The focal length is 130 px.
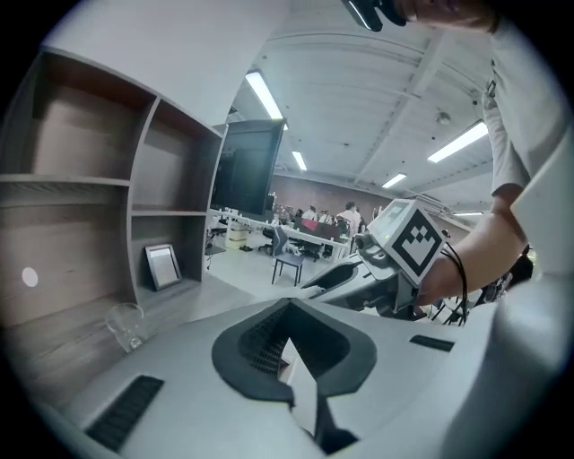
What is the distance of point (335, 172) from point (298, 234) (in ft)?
9.549

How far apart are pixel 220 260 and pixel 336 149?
11.971ft

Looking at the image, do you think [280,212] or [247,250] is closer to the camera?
[280,212]

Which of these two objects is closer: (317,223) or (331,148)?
(317,223)

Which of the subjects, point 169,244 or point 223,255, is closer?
point 169,244

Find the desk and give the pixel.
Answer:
[81, 344]

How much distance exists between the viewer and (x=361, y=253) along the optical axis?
0.582 feet

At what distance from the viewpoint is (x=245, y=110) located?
6.967 ft

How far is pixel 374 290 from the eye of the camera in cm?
12.7

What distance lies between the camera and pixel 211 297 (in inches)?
16.34

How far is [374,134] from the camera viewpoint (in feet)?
6.404

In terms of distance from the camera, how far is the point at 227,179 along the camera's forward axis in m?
0.941

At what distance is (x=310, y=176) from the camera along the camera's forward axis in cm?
427.9

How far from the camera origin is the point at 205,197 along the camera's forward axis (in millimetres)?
434

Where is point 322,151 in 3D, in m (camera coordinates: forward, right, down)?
(3.239, 0.990, -2.144)

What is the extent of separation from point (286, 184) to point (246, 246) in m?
2.503

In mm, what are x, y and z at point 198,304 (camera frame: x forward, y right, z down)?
(362, -281, 239)

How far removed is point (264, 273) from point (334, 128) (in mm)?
3092
